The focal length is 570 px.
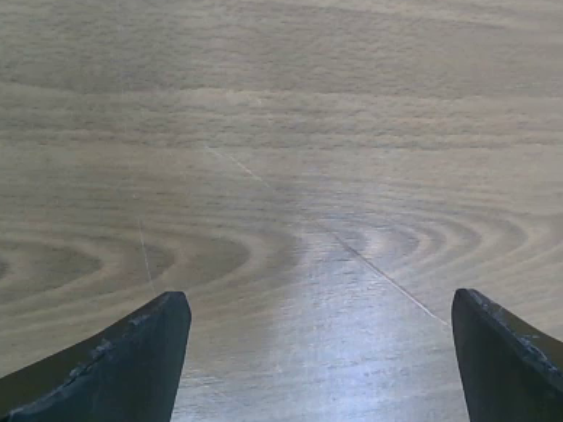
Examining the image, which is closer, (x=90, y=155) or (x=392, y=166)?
(x=90, y=155)

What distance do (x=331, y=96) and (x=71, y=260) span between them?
0.106 meters

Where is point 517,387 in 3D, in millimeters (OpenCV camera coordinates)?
(43, 32, 98)

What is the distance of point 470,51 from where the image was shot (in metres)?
0.225

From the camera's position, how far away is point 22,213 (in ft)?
0.604

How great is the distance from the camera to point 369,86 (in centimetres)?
21.4

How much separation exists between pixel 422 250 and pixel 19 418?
17.2 cm

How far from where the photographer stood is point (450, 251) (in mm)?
222

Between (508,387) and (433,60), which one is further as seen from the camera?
(433,60)

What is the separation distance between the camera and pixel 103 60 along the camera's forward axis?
19.1cm

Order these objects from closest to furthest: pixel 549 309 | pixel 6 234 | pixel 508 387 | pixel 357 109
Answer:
pixel 508 387 < pixel 6 234 < pixel 357 109 < pixel 549 309

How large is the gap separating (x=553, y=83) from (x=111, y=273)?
0.193m

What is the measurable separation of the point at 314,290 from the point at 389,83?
0.084m

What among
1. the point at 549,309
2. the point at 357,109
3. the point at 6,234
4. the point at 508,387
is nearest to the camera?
the point at 508,387

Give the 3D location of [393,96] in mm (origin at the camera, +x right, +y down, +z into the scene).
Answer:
(43, -44, 216)

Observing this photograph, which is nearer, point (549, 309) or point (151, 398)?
point (151, 398)

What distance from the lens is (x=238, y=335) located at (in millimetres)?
200

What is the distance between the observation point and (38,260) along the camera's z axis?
185mm

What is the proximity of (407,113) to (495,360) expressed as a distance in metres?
0.127

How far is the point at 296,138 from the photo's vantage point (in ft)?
0.678

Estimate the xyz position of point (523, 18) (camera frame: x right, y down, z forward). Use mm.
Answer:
(101, -80, 231)

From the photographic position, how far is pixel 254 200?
0.664 feet

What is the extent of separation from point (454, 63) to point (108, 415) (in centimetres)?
18.5
